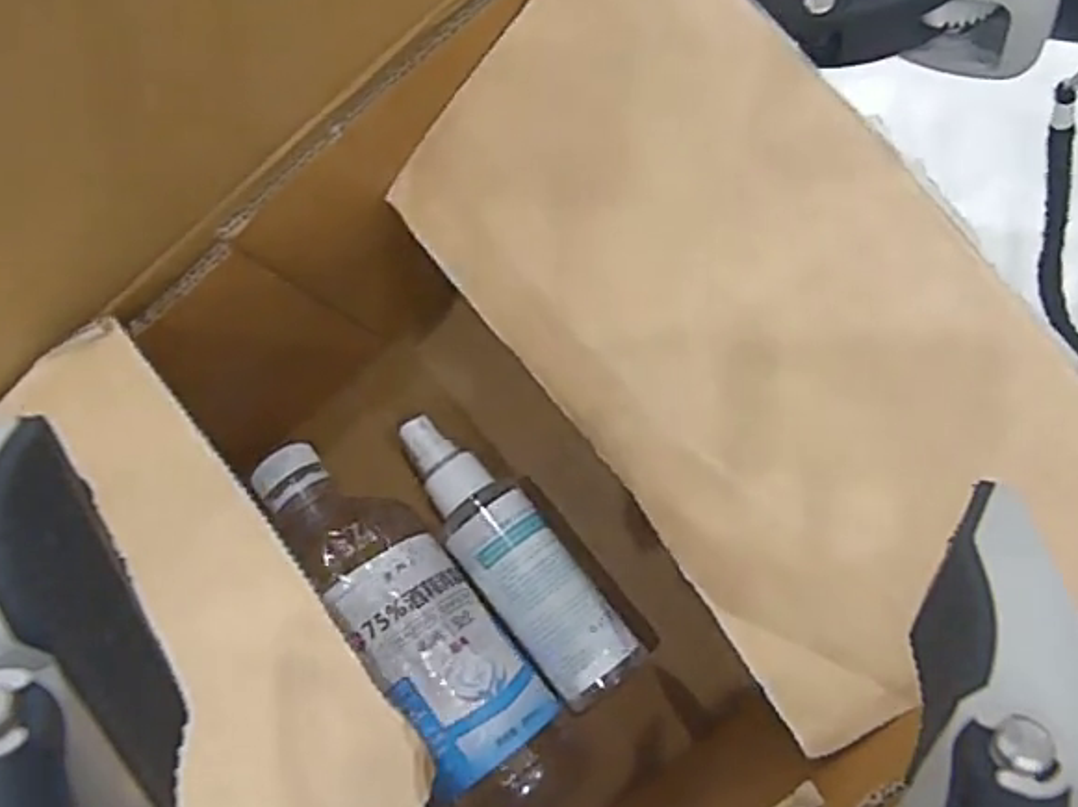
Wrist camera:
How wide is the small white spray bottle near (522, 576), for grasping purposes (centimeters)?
Approximately 4.0 cm.
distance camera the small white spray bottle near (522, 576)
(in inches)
Estimated at 14.3 in.
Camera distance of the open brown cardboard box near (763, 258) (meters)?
Roughly 0.245 m from the viewpoint.
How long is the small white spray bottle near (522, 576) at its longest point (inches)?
My estimate is 5.5 in.
